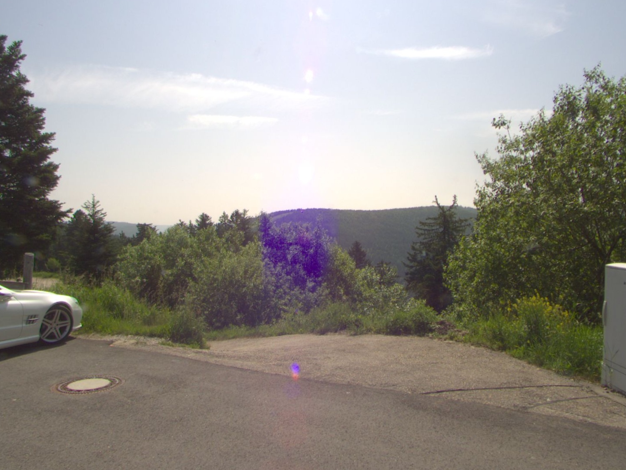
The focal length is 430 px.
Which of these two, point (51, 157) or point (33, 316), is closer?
point (33, 316)

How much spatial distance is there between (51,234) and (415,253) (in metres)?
49.5

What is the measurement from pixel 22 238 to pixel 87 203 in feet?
41.4

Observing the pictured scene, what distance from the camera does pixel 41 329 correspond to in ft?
22.1

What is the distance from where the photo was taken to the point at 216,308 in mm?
16584

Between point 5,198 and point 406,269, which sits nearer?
point 5,198

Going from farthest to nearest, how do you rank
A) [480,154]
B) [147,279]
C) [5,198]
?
[147,279], [5,198], [480,154]

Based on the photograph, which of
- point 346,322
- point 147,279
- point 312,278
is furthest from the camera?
point 147,279

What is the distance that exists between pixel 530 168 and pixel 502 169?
1.87 meters

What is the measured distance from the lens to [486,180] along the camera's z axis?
12327 mm

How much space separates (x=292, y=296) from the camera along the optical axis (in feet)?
53.4

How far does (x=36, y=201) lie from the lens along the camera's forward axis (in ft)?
56.3

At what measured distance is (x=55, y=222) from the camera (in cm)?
1862

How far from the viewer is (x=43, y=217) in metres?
17.8

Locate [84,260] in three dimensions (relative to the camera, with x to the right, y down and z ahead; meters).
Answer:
(-15.44, 1.68, 28.17)

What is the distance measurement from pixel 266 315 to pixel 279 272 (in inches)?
63.9

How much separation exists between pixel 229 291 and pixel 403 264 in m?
44.2

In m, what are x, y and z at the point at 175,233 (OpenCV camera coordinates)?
(-7.91, -0.06, 24.29)

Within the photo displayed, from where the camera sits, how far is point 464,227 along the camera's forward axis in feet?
198

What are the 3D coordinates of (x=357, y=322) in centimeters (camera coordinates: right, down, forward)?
(93, 176, 896)

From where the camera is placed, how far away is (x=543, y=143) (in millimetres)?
9460

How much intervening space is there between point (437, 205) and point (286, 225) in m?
44.7

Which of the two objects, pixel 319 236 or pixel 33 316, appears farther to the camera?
pixel 319 236
